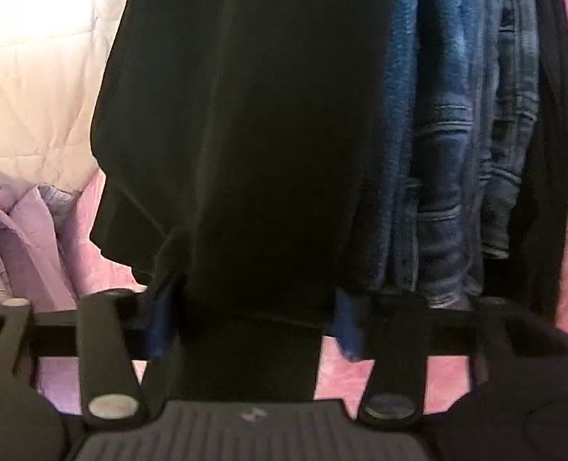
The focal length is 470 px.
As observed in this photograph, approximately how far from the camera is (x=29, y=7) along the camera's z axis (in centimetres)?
37.6

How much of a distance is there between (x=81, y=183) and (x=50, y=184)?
1.66 inches

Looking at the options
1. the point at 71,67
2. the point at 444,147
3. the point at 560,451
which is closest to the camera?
the point at 560,451

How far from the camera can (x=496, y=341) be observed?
0.249 ft

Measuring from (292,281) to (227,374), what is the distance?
0.096ft

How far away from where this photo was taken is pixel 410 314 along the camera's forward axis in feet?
0.29

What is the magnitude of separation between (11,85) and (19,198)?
176 millimetres

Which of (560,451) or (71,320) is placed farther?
(71,320)

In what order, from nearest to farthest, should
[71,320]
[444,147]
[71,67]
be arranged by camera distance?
[71,320] < [444,147] < [71,67]

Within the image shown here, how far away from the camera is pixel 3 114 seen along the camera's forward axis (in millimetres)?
458

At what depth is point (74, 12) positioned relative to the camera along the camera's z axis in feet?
1.26

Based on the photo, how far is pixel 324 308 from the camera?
4.22 inches

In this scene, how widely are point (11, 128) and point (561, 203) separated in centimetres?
53.7

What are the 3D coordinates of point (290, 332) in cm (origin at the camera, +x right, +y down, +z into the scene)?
(0.2, 2.4, 10.9)

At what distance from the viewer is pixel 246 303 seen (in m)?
0.11

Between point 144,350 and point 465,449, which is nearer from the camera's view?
point 465,449

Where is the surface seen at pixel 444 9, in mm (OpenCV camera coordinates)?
(49, -65, 125)

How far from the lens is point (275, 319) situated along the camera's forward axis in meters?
0.11

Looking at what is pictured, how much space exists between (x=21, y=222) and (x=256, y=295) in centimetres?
57.0

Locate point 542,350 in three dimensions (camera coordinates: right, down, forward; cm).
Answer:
(4.6, 2.3, 7.4)

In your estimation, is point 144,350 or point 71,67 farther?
point 71,67

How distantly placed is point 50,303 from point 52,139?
0.20 m

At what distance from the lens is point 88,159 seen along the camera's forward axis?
53.2 cm
